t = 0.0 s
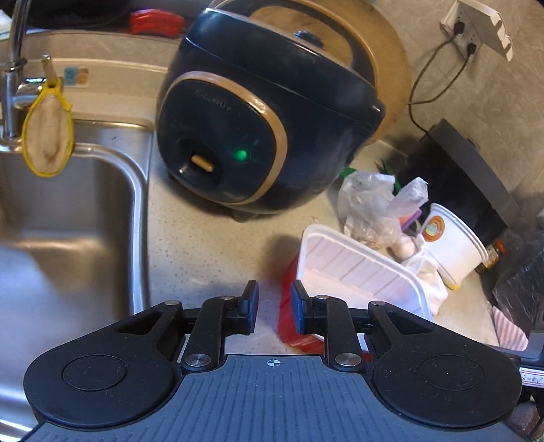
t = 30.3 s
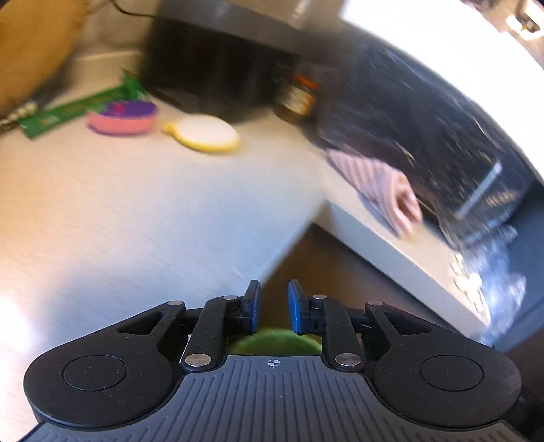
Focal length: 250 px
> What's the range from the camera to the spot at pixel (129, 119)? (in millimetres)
291
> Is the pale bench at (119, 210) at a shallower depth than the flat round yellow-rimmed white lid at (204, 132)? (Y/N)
Y
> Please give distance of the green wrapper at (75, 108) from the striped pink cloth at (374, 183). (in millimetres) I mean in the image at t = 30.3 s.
528
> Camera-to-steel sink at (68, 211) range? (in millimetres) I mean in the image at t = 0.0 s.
297
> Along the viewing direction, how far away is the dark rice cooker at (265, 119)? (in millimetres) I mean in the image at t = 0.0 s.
161
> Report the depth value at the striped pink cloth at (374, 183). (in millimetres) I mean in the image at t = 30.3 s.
414
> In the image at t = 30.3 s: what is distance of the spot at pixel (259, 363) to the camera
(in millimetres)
60
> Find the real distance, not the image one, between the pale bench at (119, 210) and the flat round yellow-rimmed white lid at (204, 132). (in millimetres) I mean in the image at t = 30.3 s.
193
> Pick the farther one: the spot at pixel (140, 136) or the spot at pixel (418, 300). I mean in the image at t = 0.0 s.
spot at pixel (140, 136)
